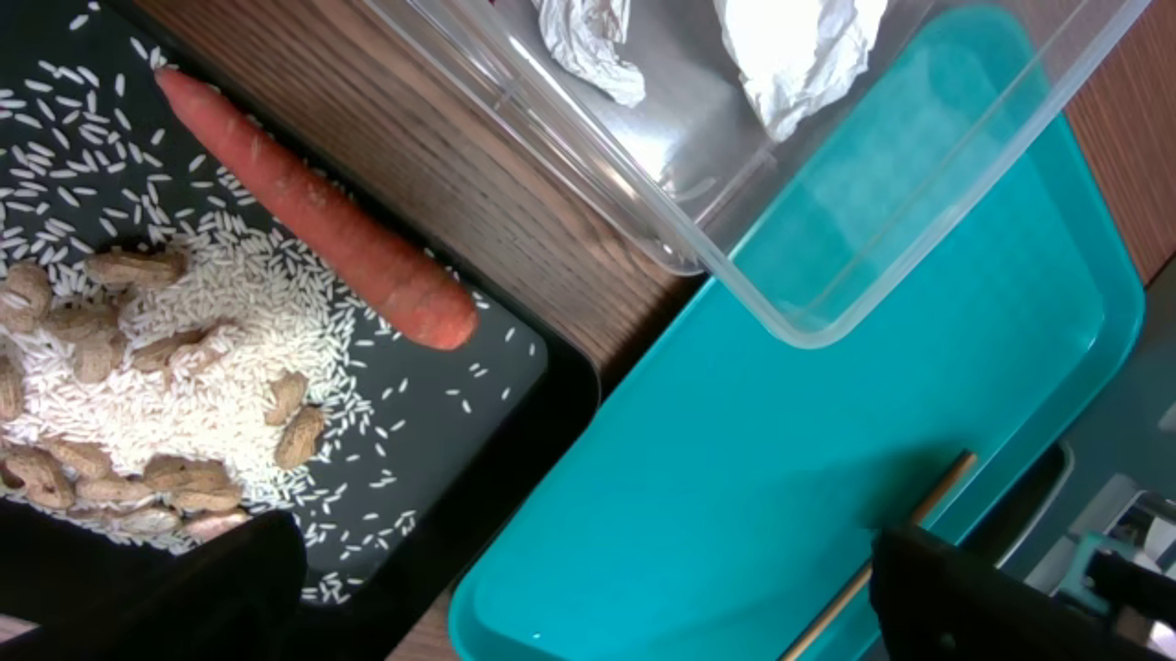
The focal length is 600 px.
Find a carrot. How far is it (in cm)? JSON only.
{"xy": [381, 265], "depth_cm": 21.1}
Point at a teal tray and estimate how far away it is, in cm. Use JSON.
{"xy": [761, 448], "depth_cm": 33.5}
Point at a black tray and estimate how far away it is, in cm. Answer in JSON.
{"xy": [70, 562], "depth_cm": 22.6}
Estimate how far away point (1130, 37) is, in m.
0.325
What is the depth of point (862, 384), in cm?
34.5
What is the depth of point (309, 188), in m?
0.202
